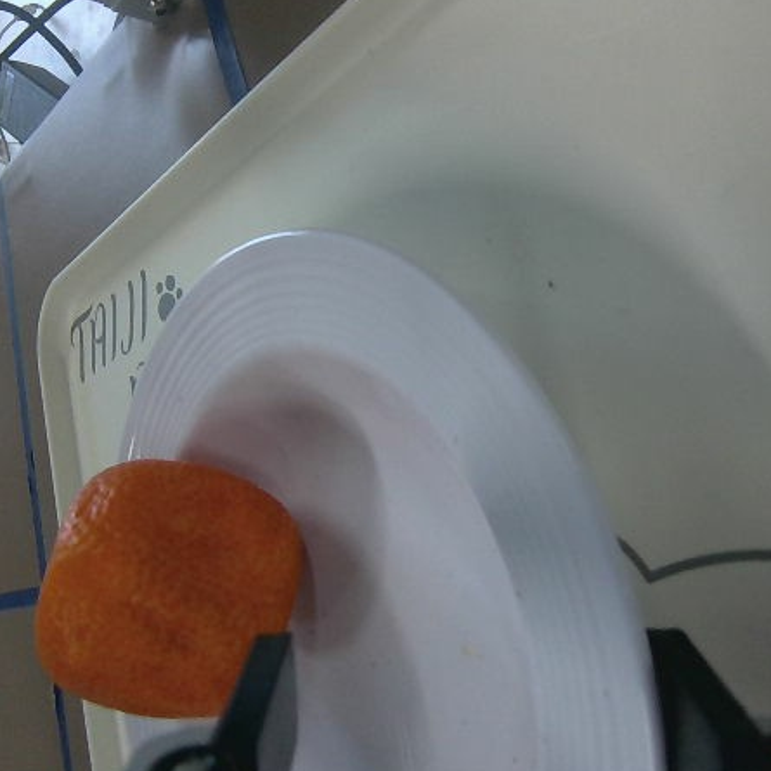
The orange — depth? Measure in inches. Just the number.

8

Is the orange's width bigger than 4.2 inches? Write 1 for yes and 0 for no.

0

